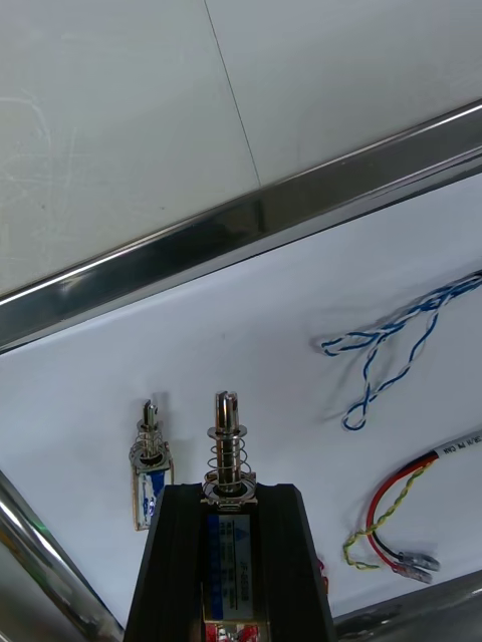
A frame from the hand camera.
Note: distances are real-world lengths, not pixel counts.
Question: So how far is pixel column 42, row 372 from pixel column 188, row 389? Roughly is fine.
Answer: About 52mm.

Question: Looking at this photo, would you say pixel column 59, row 26 is nearer to the camera than pixel column 17, row 324? (yes/no)
Answer: yes

Question: In this image, which is closer: pixel column 366, row 462 or pixel column 221, row 165?
Answer: Pixel column 221, row 165 is the nearer one.

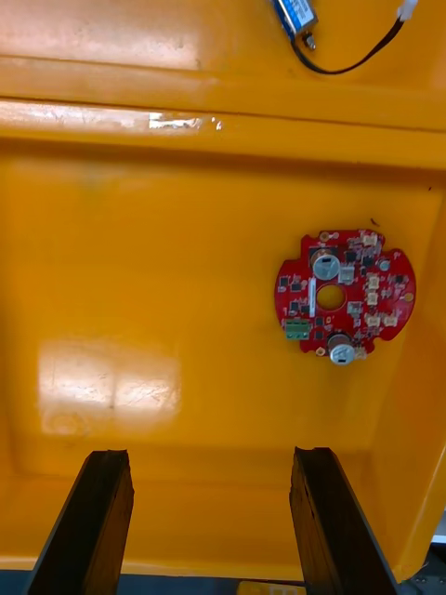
Question: So how far is pixel column 72, row 186 from pixel column 374, row 57? Roughly is fine.
Answer: About 191mm.

Question: Looking at this photo, would you say pixel column 161, row 520 is nearer to the camera than pixel column 137, row 29? (yes/no)
Answer: no

Question: In this image, which is closer: pixel column 46, row 189 or pixel column 257, row 152?
Answer: Pixel column 257, row 152 is the nearer one.

